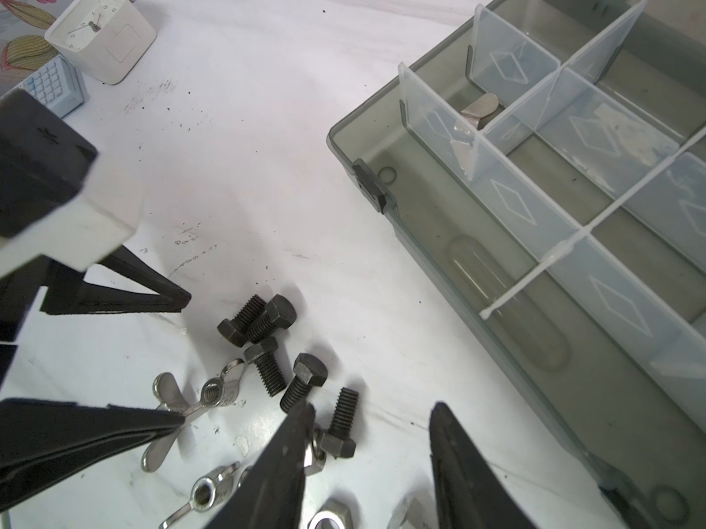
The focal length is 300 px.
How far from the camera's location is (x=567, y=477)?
0.533 feet

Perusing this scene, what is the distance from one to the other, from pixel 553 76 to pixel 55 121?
9.12 inches

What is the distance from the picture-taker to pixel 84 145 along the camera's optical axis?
0.110 meters

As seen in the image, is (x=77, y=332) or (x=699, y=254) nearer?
(x=699, y=254)

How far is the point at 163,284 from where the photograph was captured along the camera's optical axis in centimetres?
20.7

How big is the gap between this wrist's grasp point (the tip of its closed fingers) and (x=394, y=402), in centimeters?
10.7

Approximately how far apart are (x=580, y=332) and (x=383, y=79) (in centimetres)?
24.3

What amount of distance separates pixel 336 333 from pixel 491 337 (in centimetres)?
10.7

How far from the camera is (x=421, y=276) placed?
0.210 m

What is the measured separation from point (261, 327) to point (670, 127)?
30.8 cm

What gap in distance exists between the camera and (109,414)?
0.470ft

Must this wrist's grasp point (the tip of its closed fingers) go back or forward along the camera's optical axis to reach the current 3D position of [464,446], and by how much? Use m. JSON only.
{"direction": "back", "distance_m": 0.023}

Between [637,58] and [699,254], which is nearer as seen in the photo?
[699,254]

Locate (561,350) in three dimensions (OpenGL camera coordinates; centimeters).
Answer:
(12.6, -4.8, -17.5)

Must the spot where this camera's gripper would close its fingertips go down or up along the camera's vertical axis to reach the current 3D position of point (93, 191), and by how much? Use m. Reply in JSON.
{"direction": "up", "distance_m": 0.069}

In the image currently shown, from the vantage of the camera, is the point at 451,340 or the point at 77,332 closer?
the point at 451,340

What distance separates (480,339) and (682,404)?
0.104 m

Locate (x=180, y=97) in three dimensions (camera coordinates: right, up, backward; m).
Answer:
(-0.187, 0.171, -0.324)

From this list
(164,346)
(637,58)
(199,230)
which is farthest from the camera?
(199,230)

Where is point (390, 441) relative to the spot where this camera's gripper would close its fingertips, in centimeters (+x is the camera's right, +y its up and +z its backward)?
(2.0, -5.7, -9.3)

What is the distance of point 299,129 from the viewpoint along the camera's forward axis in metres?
0.271

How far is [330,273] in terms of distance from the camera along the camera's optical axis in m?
0.228

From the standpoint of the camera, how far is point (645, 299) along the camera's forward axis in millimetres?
128

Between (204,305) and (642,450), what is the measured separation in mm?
297

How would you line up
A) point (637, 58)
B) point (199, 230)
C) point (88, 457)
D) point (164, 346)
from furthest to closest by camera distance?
1. point (199, 230)
2. point (164, 346)
3. point (637, 58)
4. point (88, 457)

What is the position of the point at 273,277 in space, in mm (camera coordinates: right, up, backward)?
(-62, -9, -239)

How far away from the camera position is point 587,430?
16.4 cm
